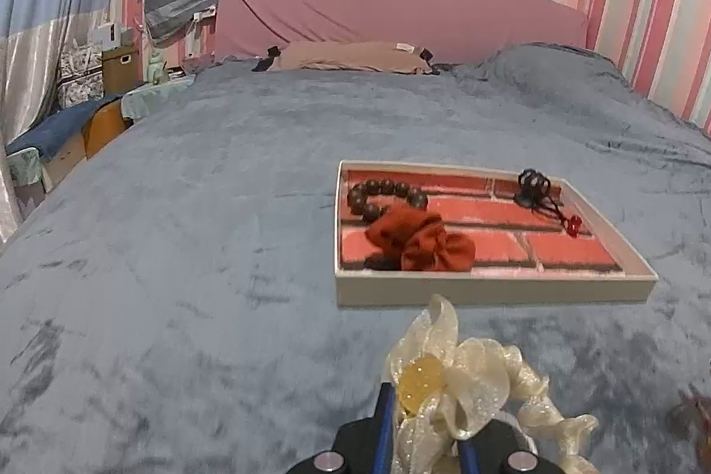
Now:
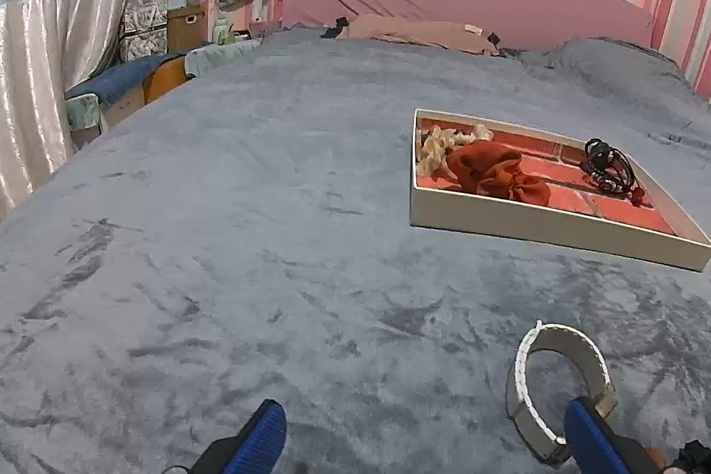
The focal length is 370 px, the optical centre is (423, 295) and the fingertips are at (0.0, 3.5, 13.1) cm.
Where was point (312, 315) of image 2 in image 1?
[250, 425]
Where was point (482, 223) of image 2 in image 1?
[407, 297]
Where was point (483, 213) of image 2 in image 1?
[406, 288]
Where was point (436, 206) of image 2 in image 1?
[359, 288]
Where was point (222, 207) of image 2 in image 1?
[155, 303]
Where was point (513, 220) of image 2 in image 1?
[439, 290]
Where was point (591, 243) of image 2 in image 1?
[523, 298]
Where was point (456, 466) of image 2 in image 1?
out of view
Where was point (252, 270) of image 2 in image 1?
[190, 378]
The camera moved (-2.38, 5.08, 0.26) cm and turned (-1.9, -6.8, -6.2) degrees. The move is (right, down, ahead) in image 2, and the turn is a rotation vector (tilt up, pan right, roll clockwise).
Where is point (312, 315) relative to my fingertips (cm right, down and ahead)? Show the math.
Match in image 1: (250, 425)
Lens distortion: too large to triangulate
Depth by eye ≈ 21.3 cm
Right of the camera ≈ -6.7 cm
Down from the camera ≈ 1.2 cm
From the fingertips = (right, down, depth) − fingertips = (-6.7, 1.2, 21.3) − (0.0, 3.5, 13.1) = (-6.7, -2.3, 8.2) cm
Between the fingers? no
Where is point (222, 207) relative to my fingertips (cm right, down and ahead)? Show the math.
Match in image 1: (155, 303)
Lens distortion: too large to triangulate
Depth by eye ≈ 27.8 cm
Right of the camera ≈ -17.4 cm
Down from the camera ≈ -7.5 cm
From the fingertips = (right, down, depth) − fingertips = (-17.4, -7.5, 27.8) − (0.0, 3.5, 13.1) = (-17.4, -11.0, 14.7) cm
Between the fingers? no
